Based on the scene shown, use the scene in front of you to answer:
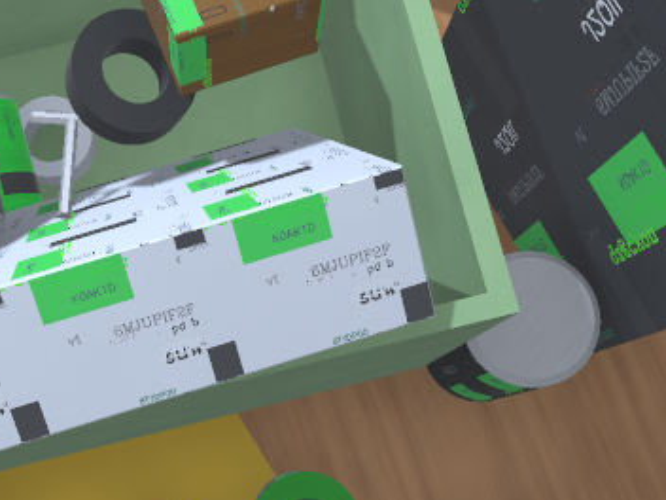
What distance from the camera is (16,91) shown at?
23.87 inches

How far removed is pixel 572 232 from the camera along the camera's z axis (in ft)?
1.73

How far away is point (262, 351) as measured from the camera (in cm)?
35.5

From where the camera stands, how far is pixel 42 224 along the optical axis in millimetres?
442

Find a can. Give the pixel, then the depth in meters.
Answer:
[526,338], 0.478 meters

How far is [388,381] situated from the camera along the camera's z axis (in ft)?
1.94

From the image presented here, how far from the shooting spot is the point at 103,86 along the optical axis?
45.2 centimetres

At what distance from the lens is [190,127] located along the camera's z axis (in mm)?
610
